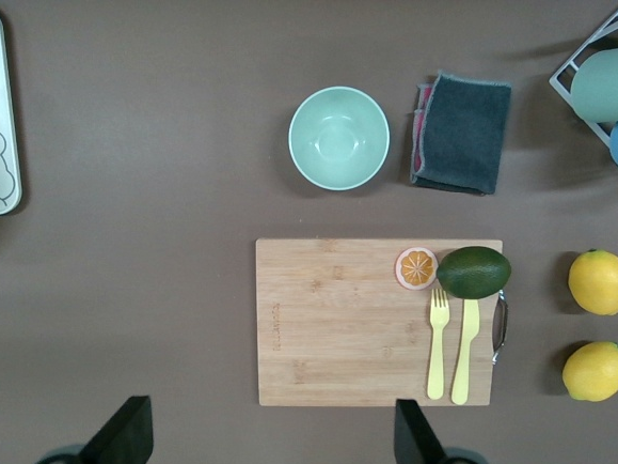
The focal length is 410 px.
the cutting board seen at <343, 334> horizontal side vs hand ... right
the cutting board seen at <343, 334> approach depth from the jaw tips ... 39.7 centimetres
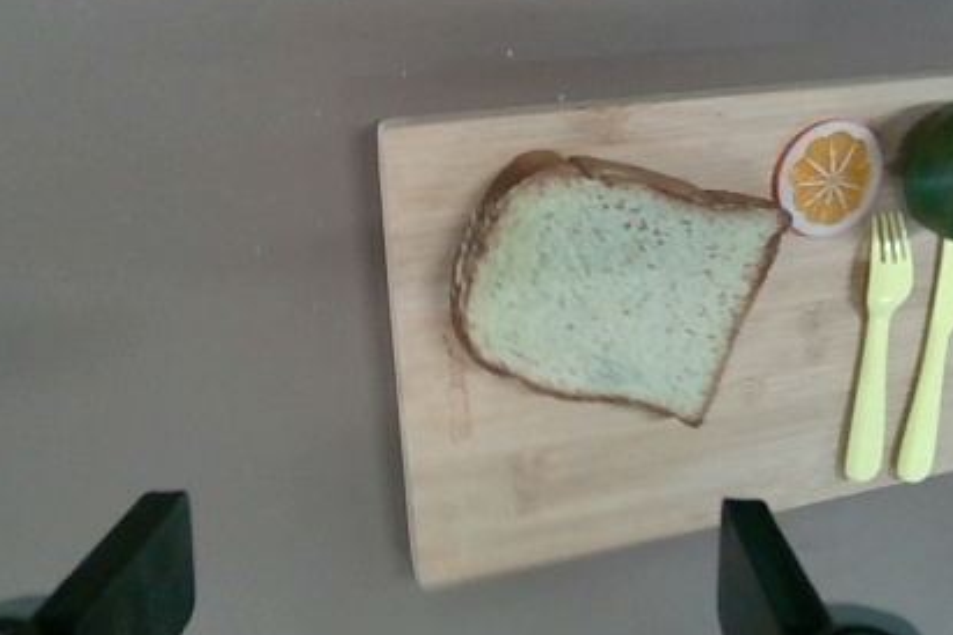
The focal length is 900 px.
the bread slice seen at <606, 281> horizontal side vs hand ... right
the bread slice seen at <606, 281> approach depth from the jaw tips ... 23.6 centimetres
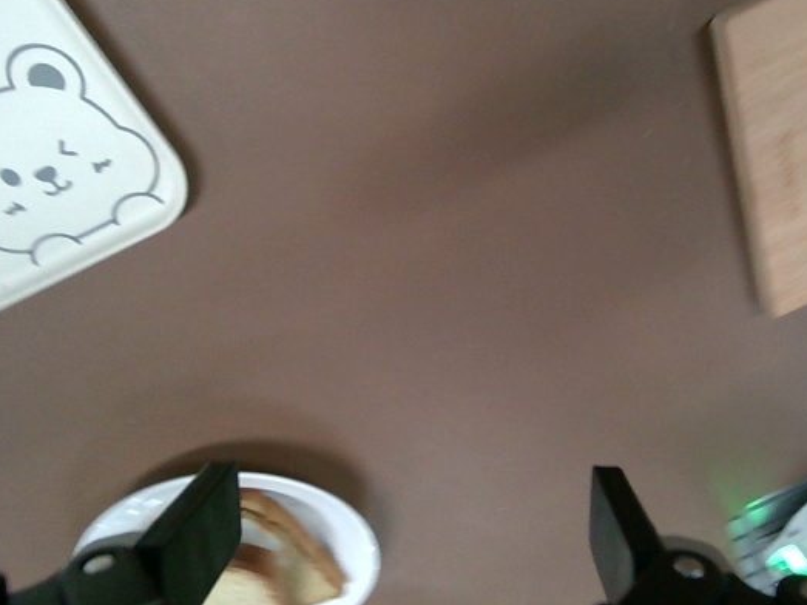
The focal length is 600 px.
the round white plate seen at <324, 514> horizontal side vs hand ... left
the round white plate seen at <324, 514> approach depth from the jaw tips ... 28.7 centimetres
